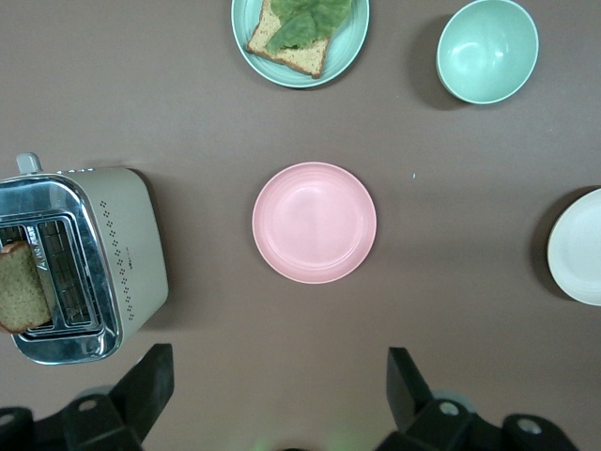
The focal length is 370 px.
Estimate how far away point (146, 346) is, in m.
0.668
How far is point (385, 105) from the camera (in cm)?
56.2
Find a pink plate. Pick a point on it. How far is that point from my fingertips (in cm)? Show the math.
Where the fingertips would meet: pixel (280, 367), depth ~ 16.4 cm
Pink plate: pixel (314, 222), depth ~ 60.4 cm
Ahead = object depth - fingertip depth = 60.4 - 16.4 = 44.0 cm
Right of the fingertips ~ 2.8 cm
Down from the fingertips ~ -7.4 cm
Total distance = sqrt(ahead**2 + right**2 + down**2) = sqrt(44.0**2 + 2.8**2 + (-7.4)**2) = 44.7 cm
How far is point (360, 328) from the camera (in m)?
0.640
